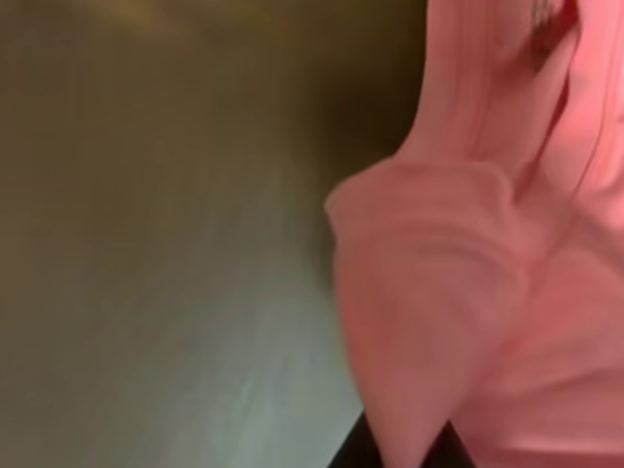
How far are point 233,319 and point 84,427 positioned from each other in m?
0.066

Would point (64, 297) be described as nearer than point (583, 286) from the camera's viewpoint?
No

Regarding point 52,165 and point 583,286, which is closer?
point 583,286

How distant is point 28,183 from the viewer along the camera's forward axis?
194 millimetres

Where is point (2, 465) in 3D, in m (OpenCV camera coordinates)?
(-0.109, 0.083, 0.202)

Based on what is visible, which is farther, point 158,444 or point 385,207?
point 158,444

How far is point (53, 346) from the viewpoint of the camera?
7.75 inches

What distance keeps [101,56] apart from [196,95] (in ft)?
0.110

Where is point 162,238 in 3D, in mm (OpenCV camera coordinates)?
(-50, 2, 190)

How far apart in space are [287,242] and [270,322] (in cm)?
2.9

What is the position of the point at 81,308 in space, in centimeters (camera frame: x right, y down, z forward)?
(-7.9, 2.6, 19.5)

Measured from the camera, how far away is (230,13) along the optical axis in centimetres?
18.2

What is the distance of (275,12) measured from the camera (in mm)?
180

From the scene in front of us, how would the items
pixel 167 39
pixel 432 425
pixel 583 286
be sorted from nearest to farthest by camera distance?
pixel 432 425 → pixel 583 286 → pixel 167 39

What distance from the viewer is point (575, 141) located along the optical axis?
16.0cm

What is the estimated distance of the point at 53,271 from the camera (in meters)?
0.195

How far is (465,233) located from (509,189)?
0.068 feet

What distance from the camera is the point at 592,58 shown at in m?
0.157

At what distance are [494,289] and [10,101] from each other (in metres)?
0.174

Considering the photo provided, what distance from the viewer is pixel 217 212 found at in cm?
18.7

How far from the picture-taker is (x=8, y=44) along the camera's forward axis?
0.628 ft

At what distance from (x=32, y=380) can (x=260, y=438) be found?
0.082m

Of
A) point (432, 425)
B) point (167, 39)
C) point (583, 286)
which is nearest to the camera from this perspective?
point (432, 425)
